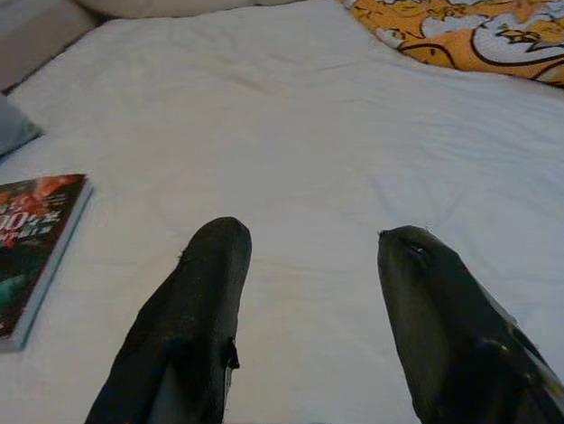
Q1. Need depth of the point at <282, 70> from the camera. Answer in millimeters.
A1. 665mm

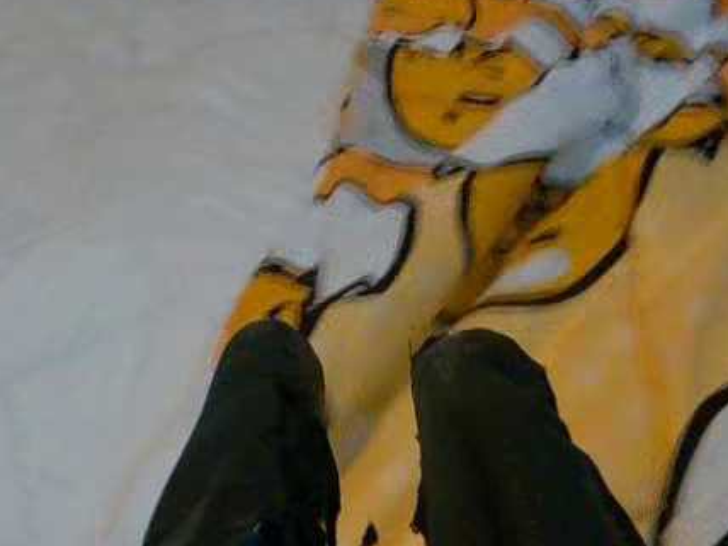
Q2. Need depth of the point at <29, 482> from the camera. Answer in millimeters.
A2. 261mm

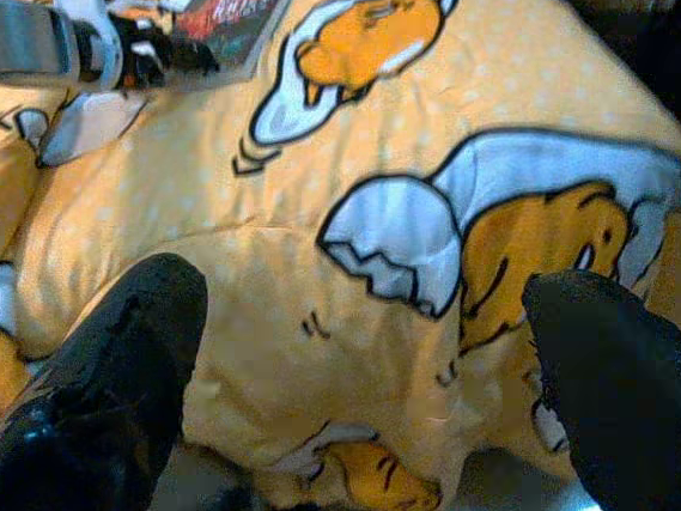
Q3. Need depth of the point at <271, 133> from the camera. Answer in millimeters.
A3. 392mm

